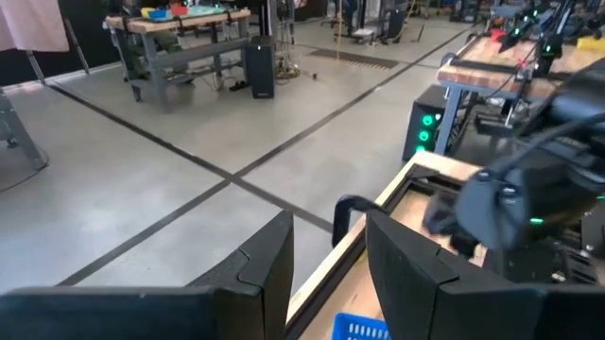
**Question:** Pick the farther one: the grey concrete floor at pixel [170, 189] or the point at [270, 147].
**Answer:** the point at [270, 147]

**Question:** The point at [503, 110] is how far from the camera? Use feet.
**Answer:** roughly 8.4 feet

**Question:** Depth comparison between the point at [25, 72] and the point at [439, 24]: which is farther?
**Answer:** the point at [439, 24]

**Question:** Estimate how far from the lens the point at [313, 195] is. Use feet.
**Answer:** roughly 6.8 feet

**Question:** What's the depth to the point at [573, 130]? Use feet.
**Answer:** roughly 0.8 feet

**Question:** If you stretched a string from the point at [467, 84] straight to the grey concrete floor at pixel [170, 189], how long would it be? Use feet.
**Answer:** roughly 6.3 feet

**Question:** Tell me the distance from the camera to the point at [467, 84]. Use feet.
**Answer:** roughly 4.8 feet

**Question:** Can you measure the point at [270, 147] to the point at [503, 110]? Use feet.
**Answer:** roughly 6.6 feet

